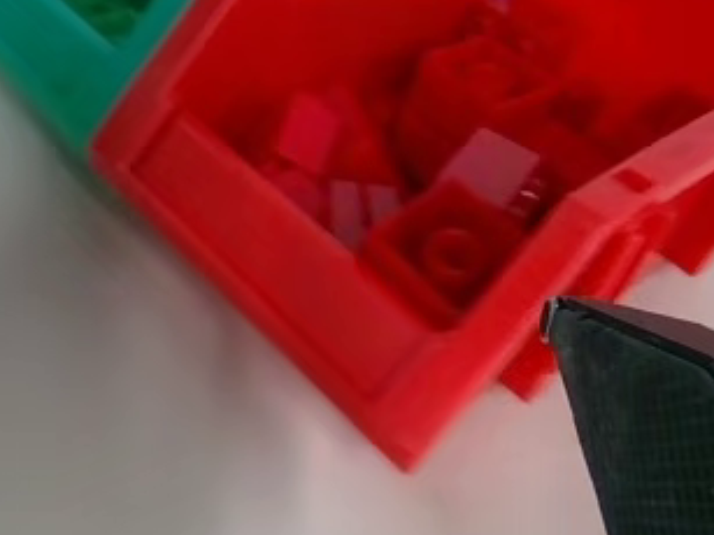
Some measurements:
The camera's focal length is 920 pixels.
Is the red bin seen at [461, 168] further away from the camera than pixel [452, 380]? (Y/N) Y.
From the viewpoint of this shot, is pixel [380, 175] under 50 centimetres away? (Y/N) Y.
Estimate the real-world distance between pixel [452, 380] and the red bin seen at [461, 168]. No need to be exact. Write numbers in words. Seven centimetres.
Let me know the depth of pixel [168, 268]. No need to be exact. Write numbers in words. Twenty-five centimetres.
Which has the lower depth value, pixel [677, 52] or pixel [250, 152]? Pixel [250, 152].
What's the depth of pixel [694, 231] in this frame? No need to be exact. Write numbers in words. Twenty-eight centimetres.
